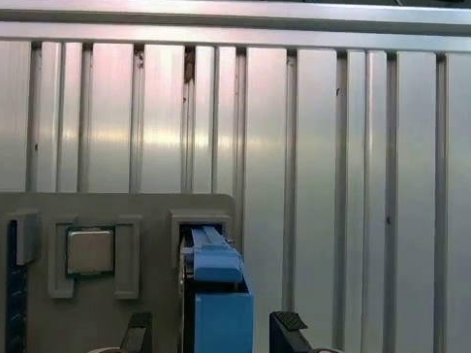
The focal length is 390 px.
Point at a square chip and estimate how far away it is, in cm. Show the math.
Location: (90, 251)
Edges: (90, 228), (90, 274)
Span in pixels = 274 - 228 = 46 px
Physical span ≈ 3.3 cm
Distance from the camera = focal length · physical span / span in pixels = 390 · 3.3 / 46 = 28.0 cm
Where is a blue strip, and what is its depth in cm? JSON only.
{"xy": [16, 301], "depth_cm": 26.9}
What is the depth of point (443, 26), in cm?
30.2
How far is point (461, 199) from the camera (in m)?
0.300
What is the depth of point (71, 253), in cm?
27.3
